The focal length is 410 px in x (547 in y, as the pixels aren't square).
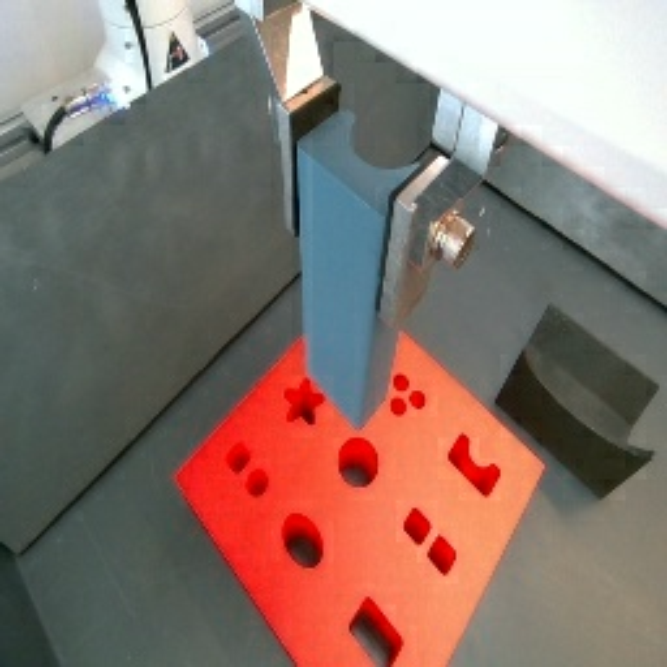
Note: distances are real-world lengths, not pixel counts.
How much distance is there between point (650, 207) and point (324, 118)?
0.10 meters

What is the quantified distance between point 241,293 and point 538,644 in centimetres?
37.9

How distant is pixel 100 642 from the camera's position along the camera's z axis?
0.33 meters

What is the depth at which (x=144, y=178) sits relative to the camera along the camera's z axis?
387 mm

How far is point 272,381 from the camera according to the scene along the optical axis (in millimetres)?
386

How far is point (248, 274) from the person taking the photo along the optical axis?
0.47 metres

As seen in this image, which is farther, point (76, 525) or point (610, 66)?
point (76, 525)

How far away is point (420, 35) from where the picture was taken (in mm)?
79

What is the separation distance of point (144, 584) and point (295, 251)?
0.31 m

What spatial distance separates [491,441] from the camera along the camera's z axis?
1.192 feet

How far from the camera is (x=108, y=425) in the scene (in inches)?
15.00

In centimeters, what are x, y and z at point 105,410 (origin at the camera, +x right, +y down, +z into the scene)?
(-20.4, 5.1, 37.6)

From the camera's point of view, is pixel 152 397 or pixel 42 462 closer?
pixel 42 462

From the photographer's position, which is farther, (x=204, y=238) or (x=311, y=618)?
(x=204, y=238)

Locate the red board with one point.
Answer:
[353,483]

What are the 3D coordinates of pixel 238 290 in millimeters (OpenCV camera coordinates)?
(-98, -39, 461)

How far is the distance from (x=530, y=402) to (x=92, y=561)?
423 mm

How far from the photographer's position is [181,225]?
0.42 m
